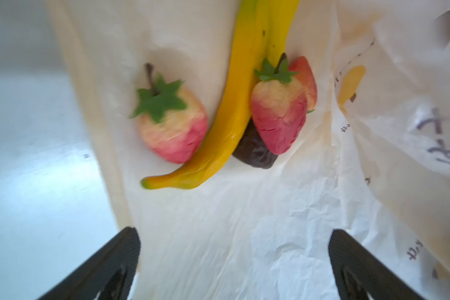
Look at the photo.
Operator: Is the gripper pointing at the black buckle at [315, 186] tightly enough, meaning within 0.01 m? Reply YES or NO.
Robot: This photo doesn't show any black buckle.
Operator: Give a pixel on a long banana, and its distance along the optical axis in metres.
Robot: [234, 97], 0.19 m
